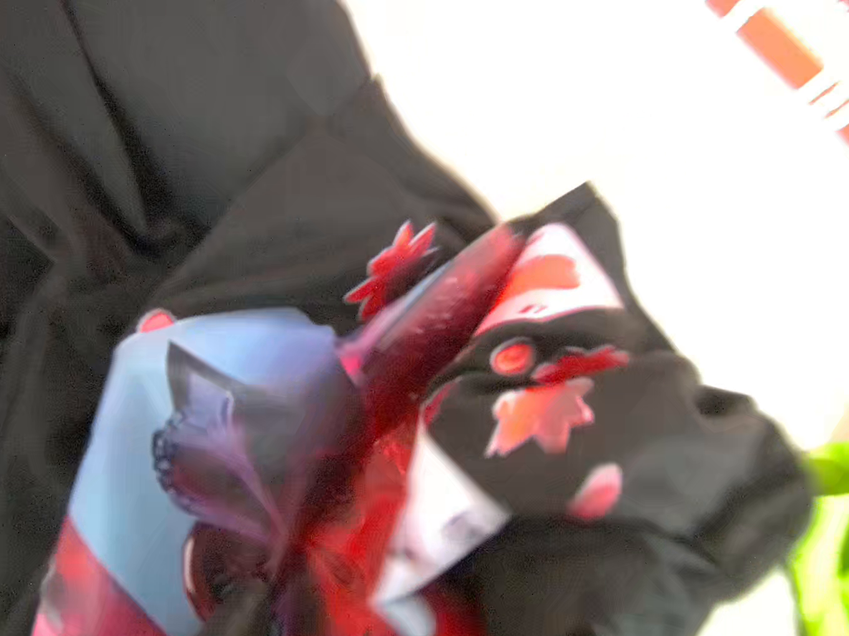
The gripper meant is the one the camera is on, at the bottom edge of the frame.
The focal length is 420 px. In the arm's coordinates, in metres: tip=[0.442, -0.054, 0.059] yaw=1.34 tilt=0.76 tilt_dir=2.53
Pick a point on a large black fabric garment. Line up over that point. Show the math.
Large black fabric garment: pixel (55, 165)
Spot straight below the gripper: (343, 566)
Offset right in the picture ~ -0.081 m
Offset up in the picture ~ 0.096 m
Picture right, in the arm's axes = (cos(yaw), sin(yaw)) = (cos(1.34), sin(1.34)) = (0.229, 0.973)
Picture up, in the arm's axes = (-sin(yaw), cos(yaw)) = (-0.973, 0.229)
Move = offset right * picture right + offset up * picture up = -0.081 * (0.229, 0.973) + 0.096 * (-0.973, 0.229) = (-0.112, -0.057) m
New position = tip + move = (0.442, -0.054) + (-0.112, -0.057) = (0.330, -0.111) m
Distance to move = sqrt((-0.112)**2 + (-0.057)**2) = 0.126 m
Lined up already (within 0.02 m)? 0.126 >= 0.02, so no
